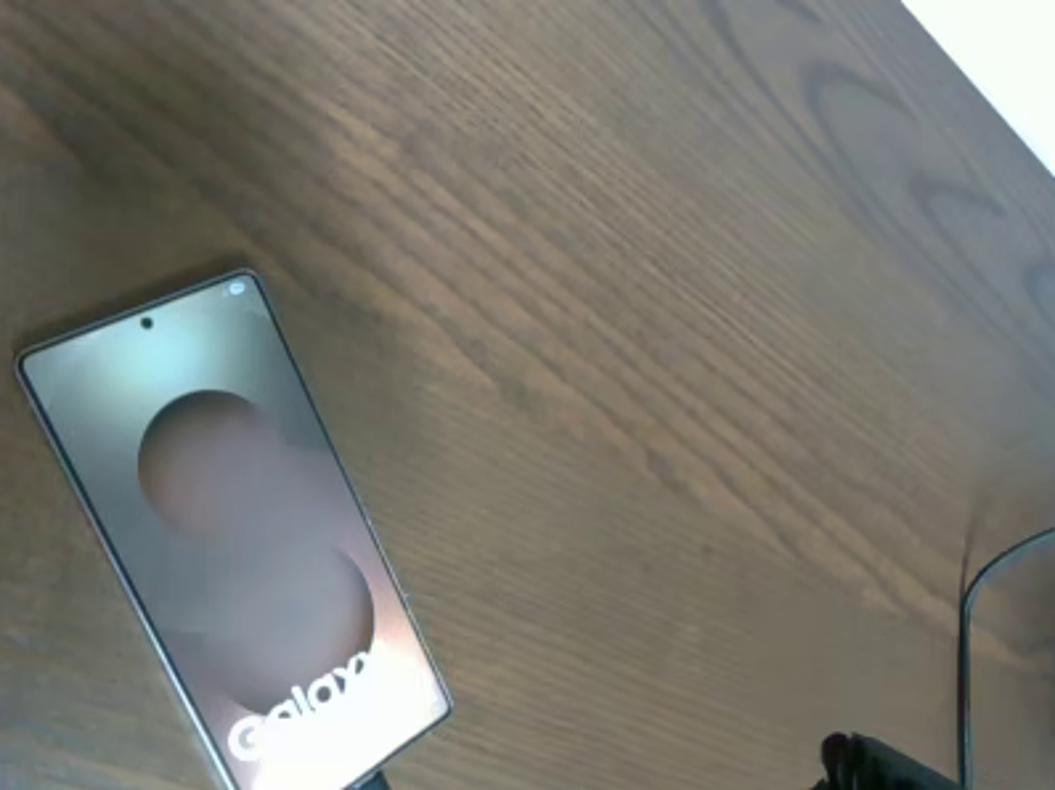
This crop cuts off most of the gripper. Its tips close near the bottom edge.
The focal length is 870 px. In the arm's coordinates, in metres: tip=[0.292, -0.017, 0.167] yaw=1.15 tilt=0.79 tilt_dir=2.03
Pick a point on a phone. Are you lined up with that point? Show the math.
Phone: at (168, 393)
Going straight down, the gripper lands at: (80, 658)
Offset right in the image ≈ 0.018 m
Offset up in the image ≈ 0.076 m
Image right, in the arm's axes = (cos(yaw), sin(yaw)) = (cos(1.15), sin(1.15)) = (0.408, 0.913)
Image up, in the arm's axes = (-sin(yaw), cos(yaw)) = (-0.913, 0.408)
Move = offset right · image right + offset up · image up = 0.018 · (0.408, 0.913) + 0.076 · (-0.913, 0.408) = (-0.062, 0.047) m
New position = tip + move = (0.292, -0.017) + (-0.062, 0.047) = (0.230, 0.030) m
Distance to move = √((-0.062)² + 0.047²) = 0.078 m
Lined up (within 0.02 m)? 0.078 ≥ 0.02, so no
